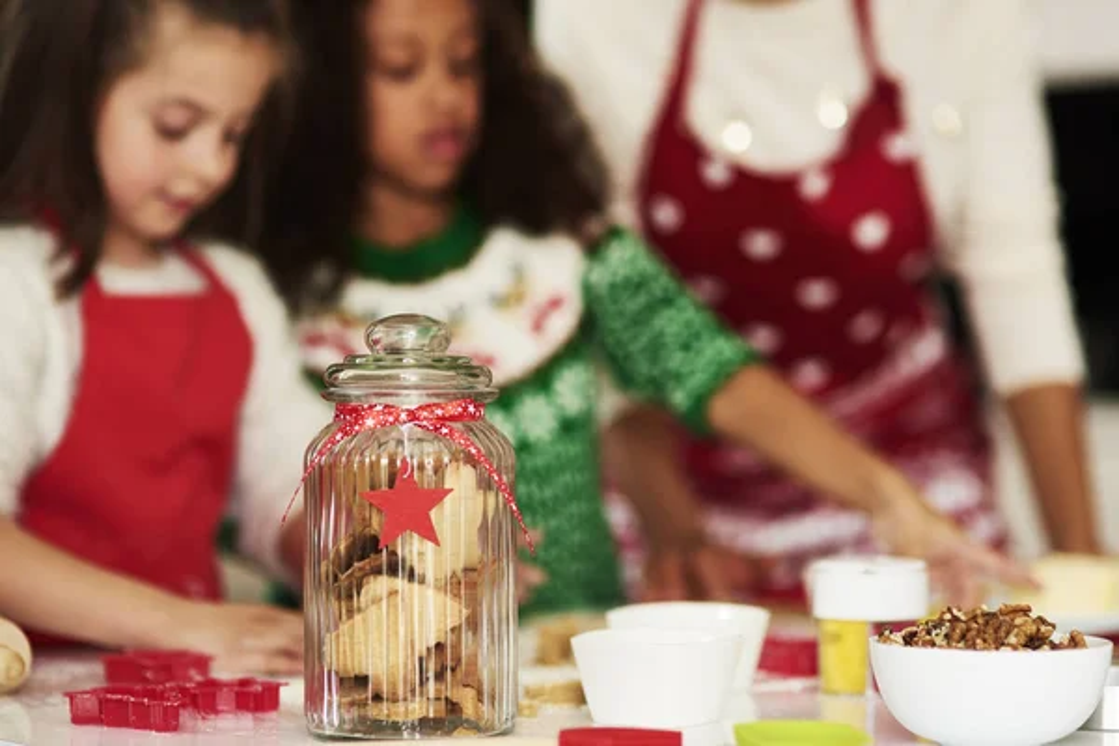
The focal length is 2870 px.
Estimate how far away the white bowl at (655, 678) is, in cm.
151.4
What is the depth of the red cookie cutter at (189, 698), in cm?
157.3
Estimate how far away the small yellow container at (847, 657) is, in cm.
166.4
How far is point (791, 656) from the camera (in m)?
1.758
